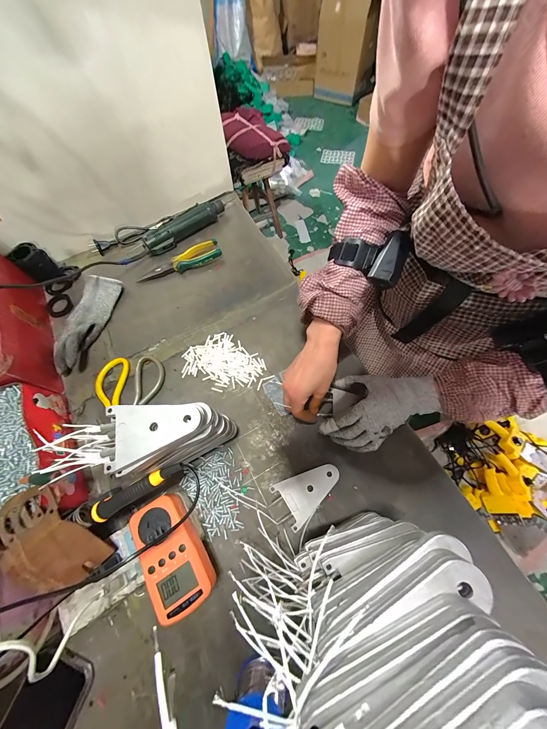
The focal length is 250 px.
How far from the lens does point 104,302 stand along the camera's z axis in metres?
0.520

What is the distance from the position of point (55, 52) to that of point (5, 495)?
26.33 inches

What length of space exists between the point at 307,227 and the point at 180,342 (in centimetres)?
142.0

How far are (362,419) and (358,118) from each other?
240.5cm

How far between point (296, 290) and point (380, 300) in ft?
0.592

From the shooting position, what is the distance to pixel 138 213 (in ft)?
1.923

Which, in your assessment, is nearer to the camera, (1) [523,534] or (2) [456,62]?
(2) [456,62]

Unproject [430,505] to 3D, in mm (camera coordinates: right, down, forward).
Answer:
(228, 205, 361)

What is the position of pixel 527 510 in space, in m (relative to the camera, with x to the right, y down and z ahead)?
(0.884, 0.507, 0.861)

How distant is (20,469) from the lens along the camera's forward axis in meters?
0.342

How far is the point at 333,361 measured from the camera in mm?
354

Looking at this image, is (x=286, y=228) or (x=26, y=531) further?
(x=286, y=228)

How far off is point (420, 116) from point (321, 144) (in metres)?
2.051

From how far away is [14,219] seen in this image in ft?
1.656

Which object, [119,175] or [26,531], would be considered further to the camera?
[119,175]

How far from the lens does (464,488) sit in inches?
39.61

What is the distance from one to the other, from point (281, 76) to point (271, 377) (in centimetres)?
260.5

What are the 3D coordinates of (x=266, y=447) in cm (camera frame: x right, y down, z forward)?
(-1.2, 13.7, 40.9)

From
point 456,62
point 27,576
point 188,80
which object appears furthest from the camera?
point 188,80

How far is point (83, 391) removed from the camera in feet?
1.522

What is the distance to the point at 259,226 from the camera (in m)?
1.556

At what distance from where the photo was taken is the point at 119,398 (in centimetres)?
44.6

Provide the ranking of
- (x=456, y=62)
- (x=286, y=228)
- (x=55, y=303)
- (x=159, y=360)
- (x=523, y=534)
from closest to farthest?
(x=456, y=62) < (x=159, y=360) < (x=55, y=303) < (x=523, y=534) < (x=286, y=228)
